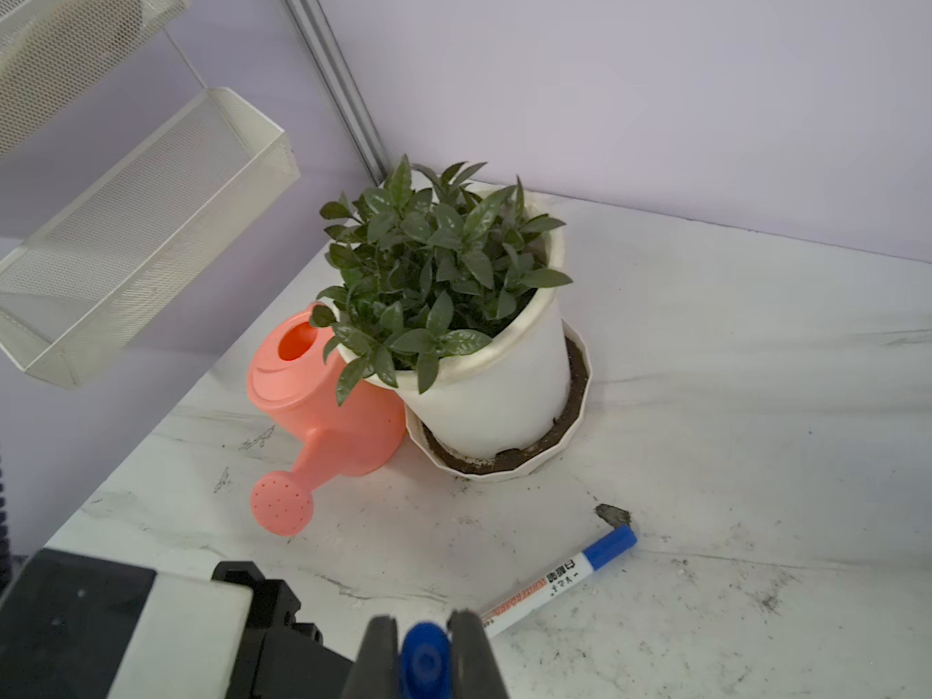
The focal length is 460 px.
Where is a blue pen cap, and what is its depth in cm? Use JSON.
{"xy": [618, 540], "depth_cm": 30.2}
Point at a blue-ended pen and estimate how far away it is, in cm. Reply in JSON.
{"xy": [576, 569], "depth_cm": 30.2}
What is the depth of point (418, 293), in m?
0.281
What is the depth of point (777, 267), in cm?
36.9
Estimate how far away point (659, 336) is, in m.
0.381
